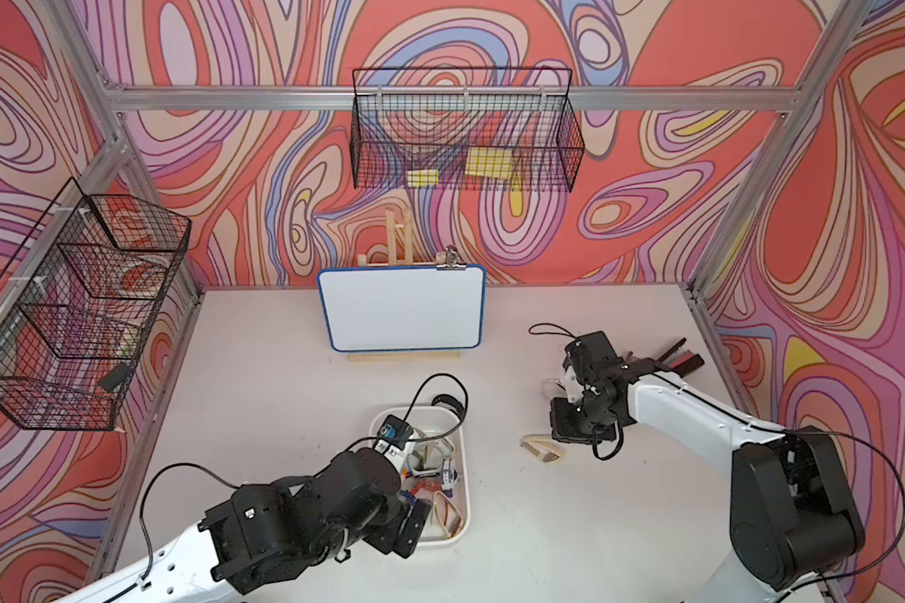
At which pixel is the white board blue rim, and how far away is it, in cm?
(383, 307), 98.5 cm
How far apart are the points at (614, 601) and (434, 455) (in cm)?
36.2
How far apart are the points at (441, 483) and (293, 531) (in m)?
0.425
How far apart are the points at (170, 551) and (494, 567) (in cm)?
54.0
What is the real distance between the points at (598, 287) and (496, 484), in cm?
57.1
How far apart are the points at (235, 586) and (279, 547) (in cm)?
4.8
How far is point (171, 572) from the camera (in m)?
0.444
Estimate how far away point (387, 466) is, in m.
0.540
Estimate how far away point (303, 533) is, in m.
0.504
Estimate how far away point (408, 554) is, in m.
0.616
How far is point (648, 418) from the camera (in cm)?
64.4
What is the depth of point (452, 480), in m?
0.891
